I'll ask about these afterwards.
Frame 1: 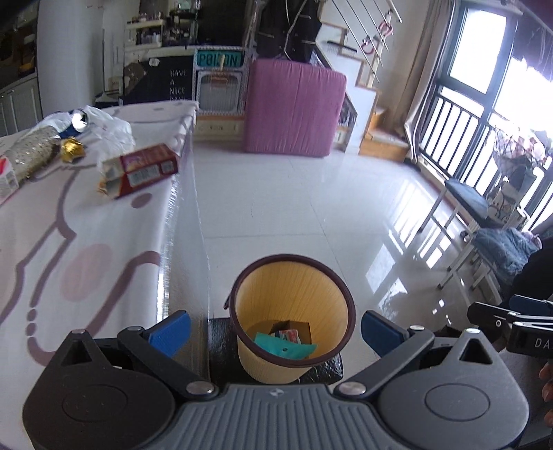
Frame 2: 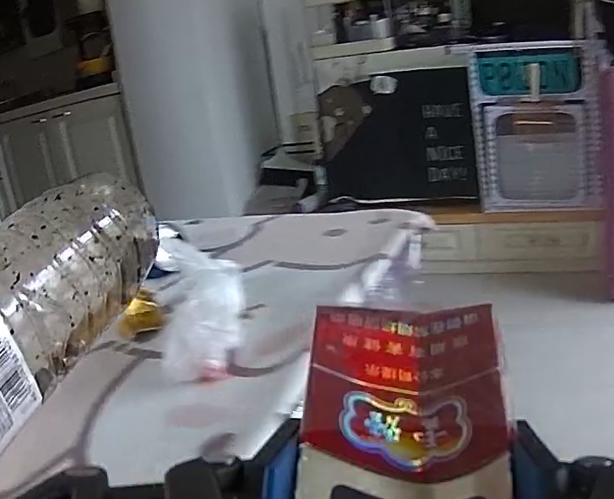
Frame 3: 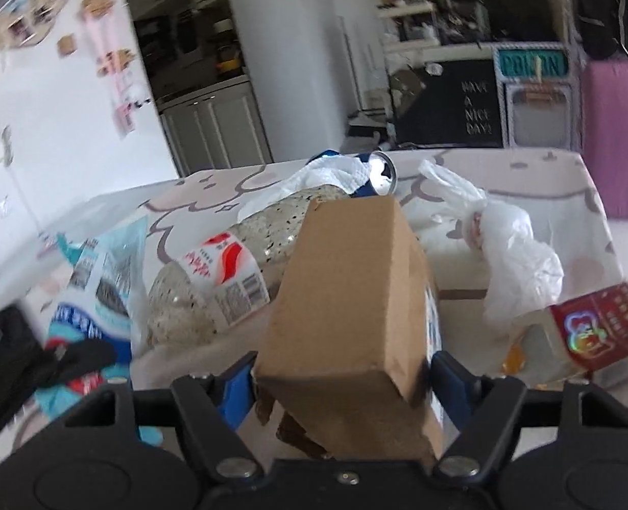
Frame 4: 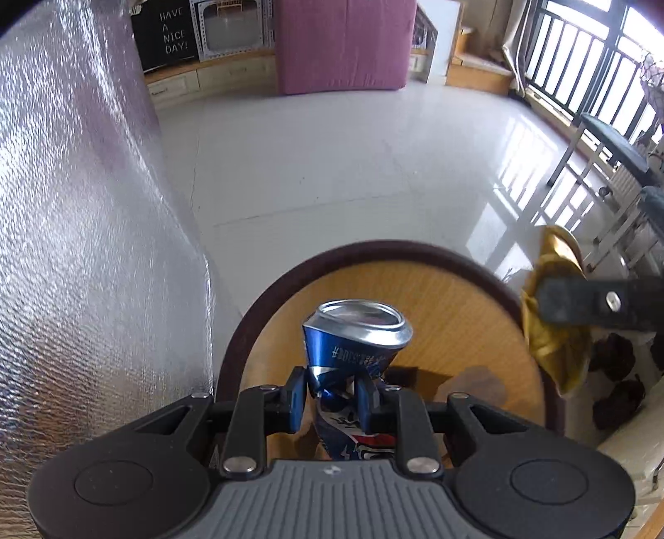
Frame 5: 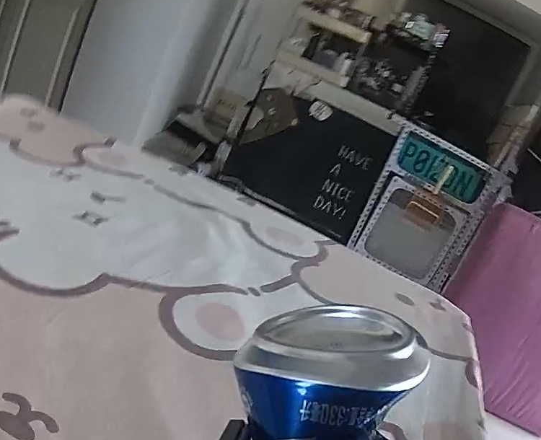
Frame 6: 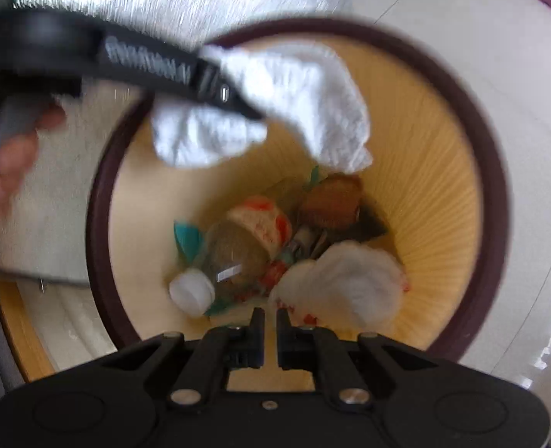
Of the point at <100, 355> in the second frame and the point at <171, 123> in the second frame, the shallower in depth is the point at <100, 355> in the second frame.
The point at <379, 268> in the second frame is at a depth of 1.9 ft.
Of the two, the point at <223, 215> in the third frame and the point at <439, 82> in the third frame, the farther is the point at <439, 82> in the third frame.
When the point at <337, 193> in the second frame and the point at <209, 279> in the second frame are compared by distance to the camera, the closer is the point at <209, 279> in the second frame.
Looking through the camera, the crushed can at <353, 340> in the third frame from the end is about 0.4 ft away.
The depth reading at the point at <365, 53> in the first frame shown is 5.2 ft.
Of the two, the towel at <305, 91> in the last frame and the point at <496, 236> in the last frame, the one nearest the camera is the point at <496, 236> in the last frame.
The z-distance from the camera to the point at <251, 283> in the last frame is 0.8 ft.
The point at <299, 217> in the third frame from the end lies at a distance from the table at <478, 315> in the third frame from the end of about 2.5 ft.
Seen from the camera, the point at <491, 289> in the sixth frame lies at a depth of 0.3 ft.
